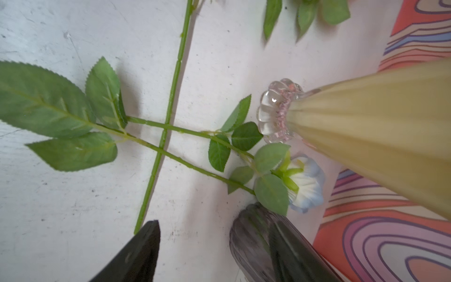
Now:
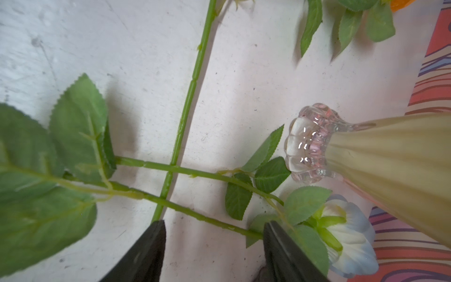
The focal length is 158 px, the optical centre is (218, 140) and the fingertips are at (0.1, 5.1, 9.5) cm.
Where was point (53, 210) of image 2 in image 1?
[91, 145]
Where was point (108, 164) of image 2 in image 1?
[122, 119]
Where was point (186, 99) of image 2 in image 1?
[173, 75]
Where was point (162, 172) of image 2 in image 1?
[159, 131]
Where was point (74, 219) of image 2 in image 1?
[104, 151]
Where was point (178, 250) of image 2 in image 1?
[174, 191]
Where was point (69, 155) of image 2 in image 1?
[98, 110]
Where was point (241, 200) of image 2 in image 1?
[221, 155]
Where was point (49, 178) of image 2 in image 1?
[89, 123]
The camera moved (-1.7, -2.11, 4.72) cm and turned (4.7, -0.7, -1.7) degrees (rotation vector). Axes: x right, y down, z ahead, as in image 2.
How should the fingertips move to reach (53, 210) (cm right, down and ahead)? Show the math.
In image 1: (91, 145)
Lens distortion: small
Without the rotation = (91, 145) rotated by (-4.7, 0.7, 1.7) degrees = (93, 154)
Disparity in y = 154 - 210 = -56 px
Pixels from centre = 154 - 140 = 14 px
Depth = (focal length * move down - pixels from centre * move ahead) / disparity = (158 * (-2.11) - 14 * 4.72) / (-56) = (-333.38 - 66.08) / (-56) = -399.46 / (-56) = 7.1 cm
Right of the camera ~ -7.4 cm
Down from the camera ~ 2.9 cm
From the fingertips = (right, down, depth) - fingertips = (-7.4, 2.9, 7.1) - (0.1, 5.1, 9.5) = (-7.5, -2.2, -2.4) cm
Between the fingers? no
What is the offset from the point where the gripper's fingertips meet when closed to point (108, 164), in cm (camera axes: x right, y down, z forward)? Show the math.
In image 1: (122, 119)
Lens distortion: small, but non-square pixels can throw off triangulation
Estimated depth ~ 9.2 cm
Right of the camera = (x - centre x) * depth / focal length = (108 - 218) * 9.2 / 158 = -6.4 cm
Down from the camera = (y - centre y) * depth / focal length = (164 - 140) * 9.2 / 158 = 1.4 cm
From the fingertips = (right, down, depth) - fingertips = (-6.4, 1.4, 9.2) - (0.1, 5.1, 9.5) = (-6.5, -3.7, -0.3) cm
Between the fingers? no
